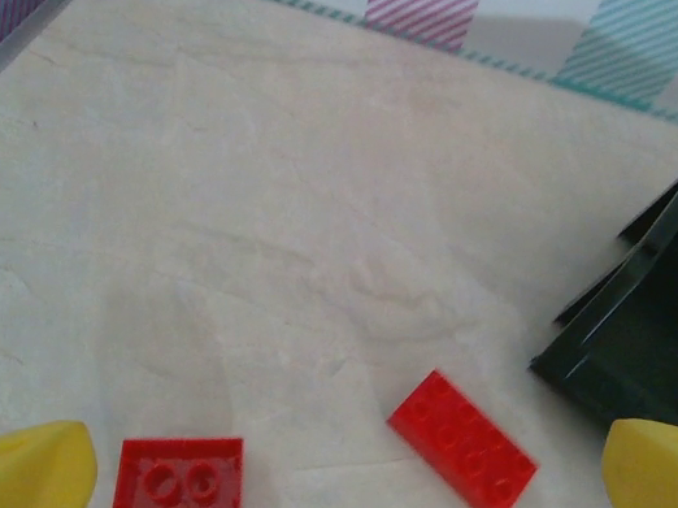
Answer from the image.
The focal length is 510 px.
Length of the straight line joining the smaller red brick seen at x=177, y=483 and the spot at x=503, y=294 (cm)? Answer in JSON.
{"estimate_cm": 20.0}

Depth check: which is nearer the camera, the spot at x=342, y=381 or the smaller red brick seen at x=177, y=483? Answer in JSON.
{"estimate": "smaller red brick seen at x=177, y=483"}

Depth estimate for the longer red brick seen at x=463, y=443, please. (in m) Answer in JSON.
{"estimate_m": 0.229}

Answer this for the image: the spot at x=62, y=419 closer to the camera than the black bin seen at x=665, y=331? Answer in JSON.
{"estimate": true}

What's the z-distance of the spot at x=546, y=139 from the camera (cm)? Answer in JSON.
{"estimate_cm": 37.9}

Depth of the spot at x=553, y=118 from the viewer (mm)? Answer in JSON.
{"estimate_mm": 393}

